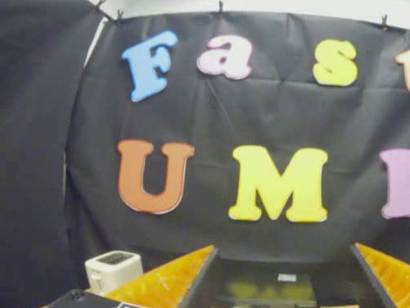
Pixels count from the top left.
1. Is the white rounded toaster at x=114, y=270 out past 20 in from the camera?
yep
2. i need the depth for the orange corrugated backing at x=164, y=281
Reply in plain English.
4.4 in or so.
3. Measure how far the orange corrugated backing at x=164, y=281 and the white rounded toaster at x=114, y=270 are from each other. Reply in plain English.
Around 29.6 in.
4. Point x=118, y=0 is how far from the camera? Reply in plain English.
Somewhere near 65.2 in.
5. Camera-to-point x=241, y=82 range? Reply in plain English.
I'd say 39.6 in.
6. i need the depth for point x=222, y=114
Reply in plain English.
That's 39.3 in.
7. Along the viewing direction, how far away is point x=382, y=92? Reply in plain English.
It's roughly 33.7 in from the lens.
8. For point x=349, y=122 and point x=215, y=10, whose distance to the camera is larger? Reply in plain English.
It would be point x=215, y=10.
